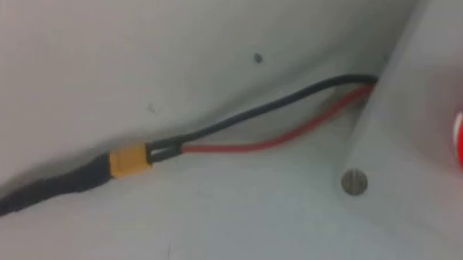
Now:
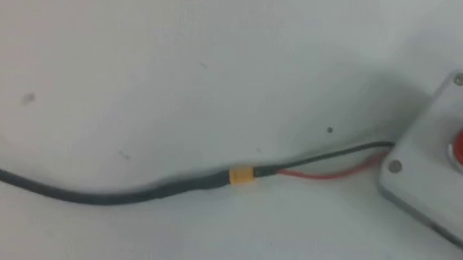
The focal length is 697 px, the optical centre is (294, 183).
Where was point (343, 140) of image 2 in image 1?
[282, 75]
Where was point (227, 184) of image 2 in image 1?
[109, 179]
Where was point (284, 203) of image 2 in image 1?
[206, 193]
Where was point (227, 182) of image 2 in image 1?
[108, 176]
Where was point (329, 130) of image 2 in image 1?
[257, 58]
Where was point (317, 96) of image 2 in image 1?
[227, 1]
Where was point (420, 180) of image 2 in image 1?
[404, 205]
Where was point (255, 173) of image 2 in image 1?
[149, 156]
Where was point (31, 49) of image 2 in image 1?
out of view
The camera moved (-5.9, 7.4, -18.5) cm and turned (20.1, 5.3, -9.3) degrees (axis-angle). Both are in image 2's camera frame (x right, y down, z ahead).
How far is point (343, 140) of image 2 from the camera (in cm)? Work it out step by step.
Match in image 1: (282, 75)
Lens distortion: small
Corrected for the turn = (282, 75) rotated by (-20.1, -5.3, 9.3) degrees = (214, 315)
Disparity in y = 315 - 140 = 175 px
Pixels from centre = 315 - 183 = 132 px
Depth = (focal length · move down - pixels from centre · move ahead) / disparity = (697 · 7.4 - 132 · (-18.5)) / 175 = (5157.8 - (-2442)) / 175 = 7599.8 / 175 = 43.4 cm
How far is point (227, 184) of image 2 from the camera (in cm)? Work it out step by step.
Match in image 1: (109, 179)
Lens distortion: small
Corrected for the turn = (109, 179) rotated by (-20.1, -5.3, 9.3) degrees = (8, 397)
Disparity in x = 8 - 227 = -219 px
Pixels from centre = 8 - 294 = -286 px
Depth = (focal length · move right - pixels from centre · move ahead) / disparity = (697 · (-5.9) - (-286) · (-18.5)) / (-219) = (-4112.3 - 5291) / (-219) = -9403.3 / (-219) = 42.9 cm
